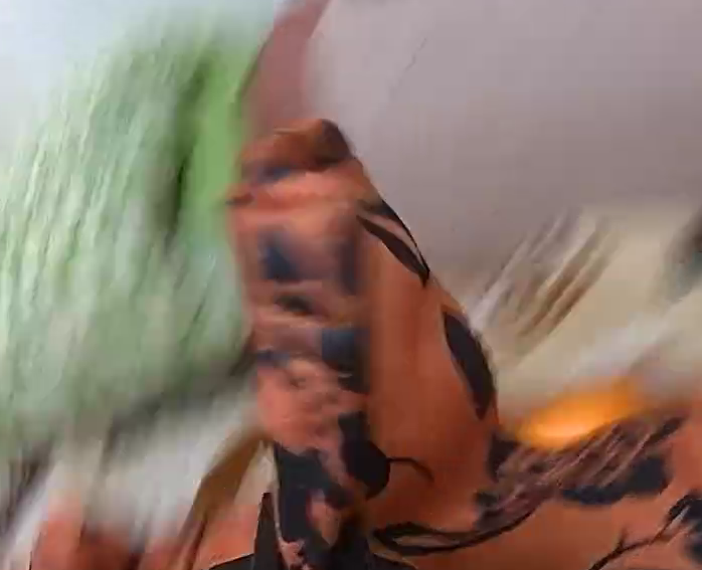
What's the spatial distance between the spot at pixel (448, 59) and the spot at pixel (658, 336) (millimetres)? Format: JSON
=> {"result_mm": 254}
What's the spatial distance between the spot at pixel (183, 44) and the spot at pixel (197, 259) (millimetres)? Format: JSON
=> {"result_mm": 311}
What's the spatial distance between the spot at pixel (182, 1) and the spot at pixel (285, 43) (millimetres)? Format: JSON
=> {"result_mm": 320}
The spot at pixel (183, 44) — depth (millimetres)? Format: JSON
=> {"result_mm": 621}
Camera distance of the spot at pixel (197, 259) (millimetres)? Format: JSON
=> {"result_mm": 442}
the depth at the spot at pixel (285, 43) (millimetres)? Format: JSON
=> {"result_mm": 502}
Checking: how far is the spot at pixel (70, 393) from my camera right now (millimetres)? Format: JSON
=> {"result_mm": 467}
the depth at the spot at pixel (658, 336) (millimetres)? Format: JSON
=> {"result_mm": 308}
